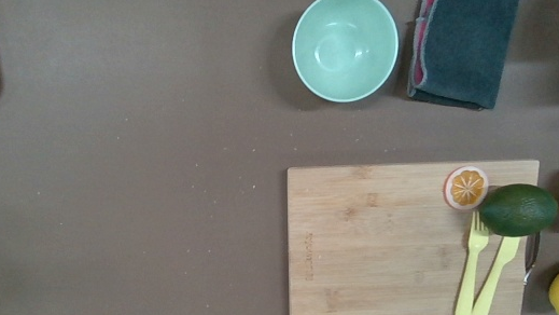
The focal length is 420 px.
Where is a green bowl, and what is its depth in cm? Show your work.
Location: (346, 32)
Endpoints: (292, 46), (397, 46)
Span in the image = 397 - 292 = 105 px
Actual span ≈ 11.9 cm
Distance = focal length × actual span / span in the image = 420 × 11.9 / 105 = 47.6 cm
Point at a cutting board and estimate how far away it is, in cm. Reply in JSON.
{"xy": [377, 242], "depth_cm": 56.4}
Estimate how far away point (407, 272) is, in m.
0.574
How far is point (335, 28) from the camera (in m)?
0.498
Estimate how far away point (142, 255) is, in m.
0.581
